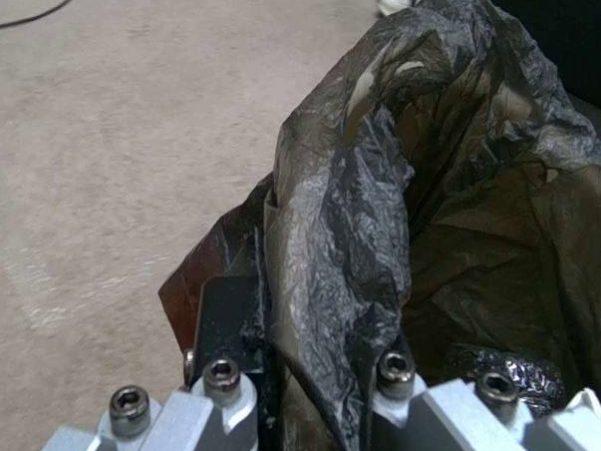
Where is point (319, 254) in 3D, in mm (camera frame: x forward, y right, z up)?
(119, 4, -5)

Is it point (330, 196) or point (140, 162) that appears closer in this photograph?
point (330, 196)

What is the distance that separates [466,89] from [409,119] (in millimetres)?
23

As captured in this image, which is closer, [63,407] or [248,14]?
[63,407]

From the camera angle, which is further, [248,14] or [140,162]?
[248,14]

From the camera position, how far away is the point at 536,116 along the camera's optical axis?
18.1cm

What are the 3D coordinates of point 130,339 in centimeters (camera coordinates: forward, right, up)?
(58.7, -21.2, -10.7)

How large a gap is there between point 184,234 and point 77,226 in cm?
16.1

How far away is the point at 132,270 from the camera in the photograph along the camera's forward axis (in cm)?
65.6

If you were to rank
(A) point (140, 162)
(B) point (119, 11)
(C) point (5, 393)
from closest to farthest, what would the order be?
(C) point (5, 393), (A) point (140, 162), (B) point (119, 11)

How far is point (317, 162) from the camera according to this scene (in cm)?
13.4

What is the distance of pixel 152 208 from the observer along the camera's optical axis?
0.740m

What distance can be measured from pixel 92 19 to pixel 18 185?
0.503 m

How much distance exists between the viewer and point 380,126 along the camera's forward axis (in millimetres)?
146

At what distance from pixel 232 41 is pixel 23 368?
2.491 ft

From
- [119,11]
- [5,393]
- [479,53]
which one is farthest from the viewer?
[119,11]

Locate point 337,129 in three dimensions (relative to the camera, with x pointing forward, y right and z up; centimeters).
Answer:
(14.0, 1.0, 2.0)

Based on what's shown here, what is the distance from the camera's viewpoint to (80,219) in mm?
705

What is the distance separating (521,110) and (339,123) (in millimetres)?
78

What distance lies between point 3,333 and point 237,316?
1.896ft

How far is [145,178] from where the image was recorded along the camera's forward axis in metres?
0.782

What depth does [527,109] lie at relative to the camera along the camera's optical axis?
181 mm

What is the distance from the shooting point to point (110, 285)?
63.5 cm
